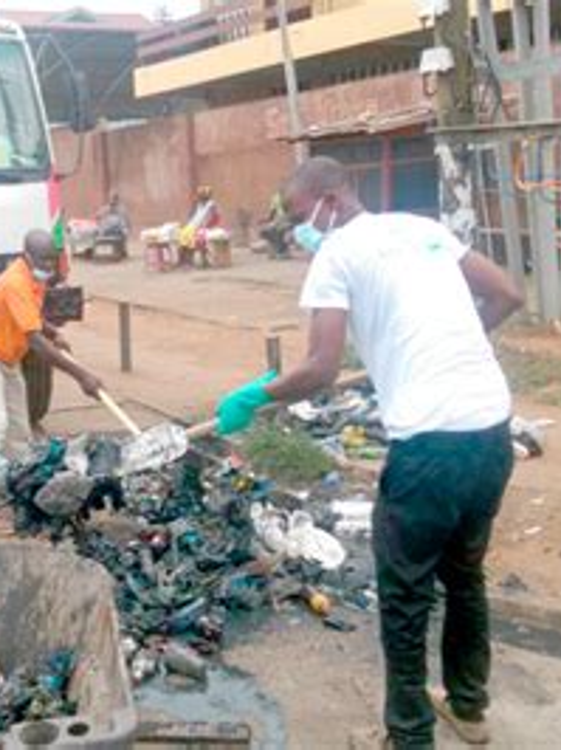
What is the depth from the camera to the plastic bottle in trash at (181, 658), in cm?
440.2
